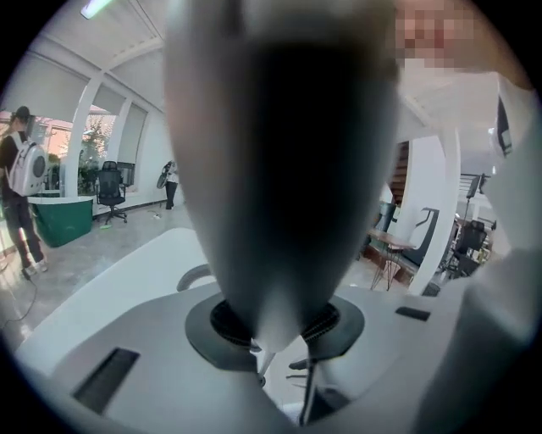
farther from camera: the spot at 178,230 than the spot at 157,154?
No.
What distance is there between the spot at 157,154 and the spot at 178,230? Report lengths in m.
3.64
